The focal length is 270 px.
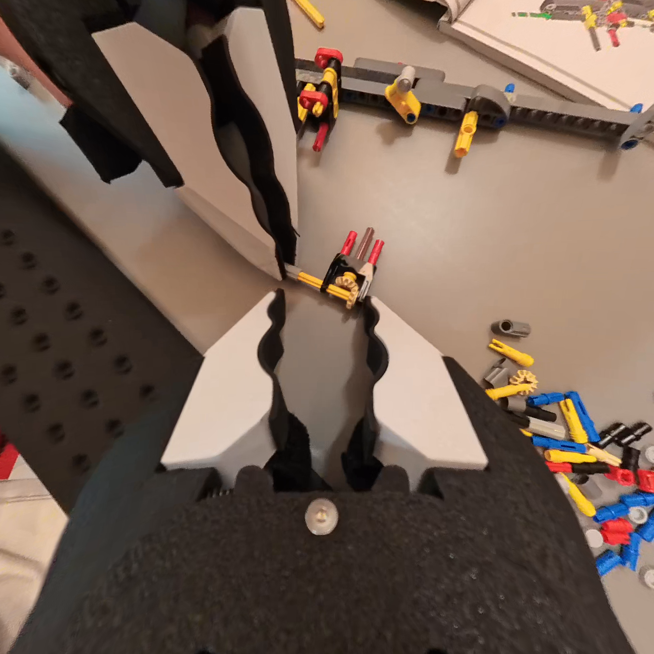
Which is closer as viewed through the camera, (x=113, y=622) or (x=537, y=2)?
(x=113, y=622)

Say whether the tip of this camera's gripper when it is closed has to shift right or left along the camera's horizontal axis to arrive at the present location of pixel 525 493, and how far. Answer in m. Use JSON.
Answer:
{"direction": "right", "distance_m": 0.042}

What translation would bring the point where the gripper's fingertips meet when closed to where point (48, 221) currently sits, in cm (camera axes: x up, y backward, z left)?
(4.8, -1.3, 16.7)

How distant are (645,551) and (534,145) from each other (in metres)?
0.21

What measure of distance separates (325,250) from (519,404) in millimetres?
130

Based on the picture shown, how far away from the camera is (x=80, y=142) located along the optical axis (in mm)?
103

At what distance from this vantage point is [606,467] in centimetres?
13.0

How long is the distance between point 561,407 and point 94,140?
0.777 ft

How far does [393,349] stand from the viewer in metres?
0.10

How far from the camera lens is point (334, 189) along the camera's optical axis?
16.6 cm

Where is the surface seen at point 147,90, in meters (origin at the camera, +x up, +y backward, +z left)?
(0.075, -0.086, 0.056)

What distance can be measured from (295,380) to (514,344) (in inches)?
4.71

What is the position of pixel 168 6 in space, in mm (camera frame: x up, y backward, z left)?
(112, -96, 56)

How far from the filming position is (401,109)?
15.7cm

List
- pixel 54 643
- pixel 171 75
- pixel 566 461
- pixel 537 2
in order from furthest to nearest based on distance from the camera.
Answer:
pixel 537 2 → pixel 566 461 → pixel 171 75 → pixel 54 643

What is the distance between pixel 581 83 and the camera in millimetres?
154

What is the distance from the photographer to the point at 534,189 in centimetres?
15.4

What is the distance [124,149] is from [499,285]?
186mm

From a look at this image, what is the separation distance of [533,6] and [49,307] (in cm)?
32.8

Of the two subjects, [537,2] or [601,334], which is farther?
[537,2]

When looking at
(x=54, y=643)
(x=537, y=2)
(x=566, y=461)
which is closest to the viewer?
(x=54, y=643)

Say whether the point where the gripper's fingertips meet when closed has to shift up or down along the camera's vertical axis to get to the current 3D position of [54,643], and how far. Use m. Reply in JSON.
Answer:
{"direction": "down", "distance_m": 0.059}

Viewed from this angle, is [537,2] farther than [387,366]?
Yes

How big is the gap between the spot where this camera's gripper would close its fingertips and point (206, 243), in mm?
84

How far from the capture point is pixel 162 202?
0.574 feet

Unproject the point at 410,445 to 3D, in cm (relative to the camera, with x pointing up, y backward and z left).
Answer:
(-2.8, -6.5, -2.0)

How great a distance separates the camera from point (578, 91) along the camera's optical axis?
0.504 feet
